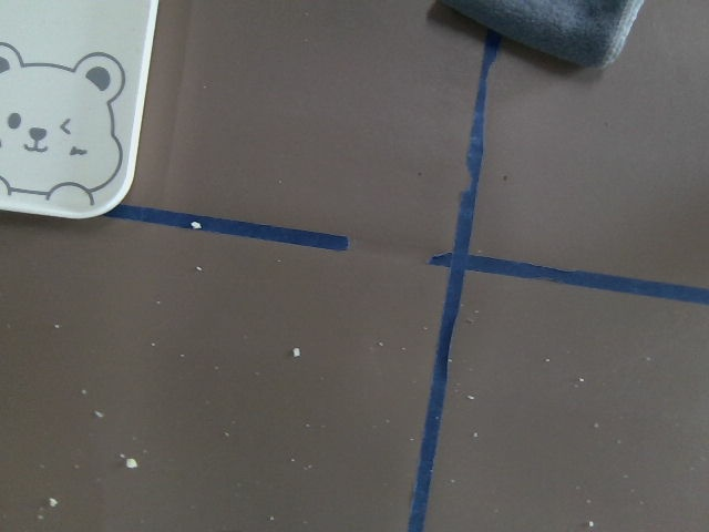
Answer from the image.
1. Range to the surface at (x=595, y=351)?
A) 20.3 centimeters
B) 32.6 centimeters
B)
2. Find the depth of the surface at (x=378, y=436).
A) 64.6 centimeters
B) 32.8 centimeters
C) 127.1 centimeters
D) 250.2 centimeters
B)
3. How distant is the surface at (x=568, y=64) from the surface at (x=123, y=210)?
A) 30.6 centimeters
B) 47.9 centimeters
A)
